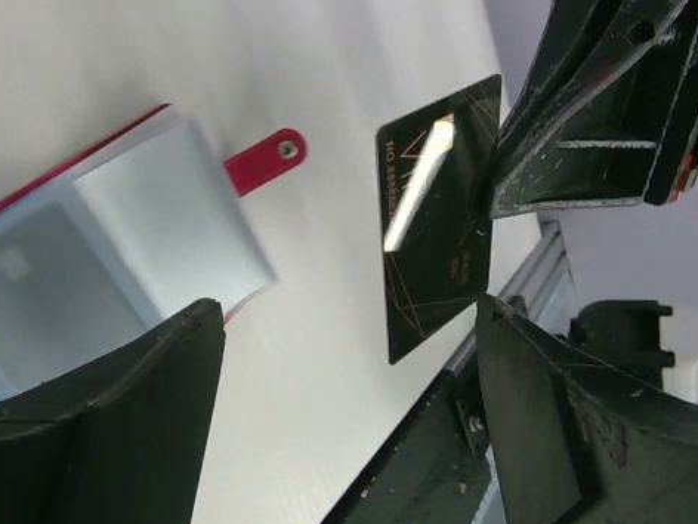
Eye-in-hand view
Question: Which of the spot at pixel [599, 197] and the spot at pixel [124, 363] is at the greater distance from the camera?
Answer: The spot at pixel [599, 197]

Question: Quick one: the spot at pixel [629, 154] nearer the lens than the spot at pixel [340, 329]? Yes or no?
Answer: Yes

Question: distance camera the spot at pixel [626, 80]
In cm, please.
Answer: 21.3 cm

Question: Let me know the depth of the spot at pixel [123, 391]. In cm, please.
Answer: 8.6 cm

Question: How far away does the spot at pixel [252, 301] sit from the point where this was shot, in cm?
Answer: 31.4 cm

Question: If you measured straight from the spot at pixel [124, 363] to the spot at pixel [252, 301] with a ruler, what would you get, in cm?
Answer: 21.7 cm

Question: What distance is there between the spot at pixel [626, 80] and the spot at pixel [340, 329], in cm?
Answer: 22.5 cm

Question: How far does the spot at pixel [629, 154] sit from the spot at pixel [599, 197], in cm?
Answer: 2.1 cm

